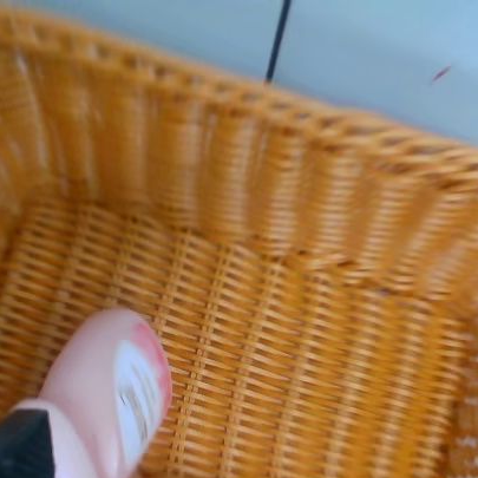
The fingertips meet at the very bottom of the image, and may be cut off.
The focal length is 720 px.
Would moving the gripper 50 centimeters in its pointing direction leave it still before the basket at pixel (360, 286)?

Nope

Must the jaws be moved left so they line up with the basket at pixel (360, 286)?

Nope

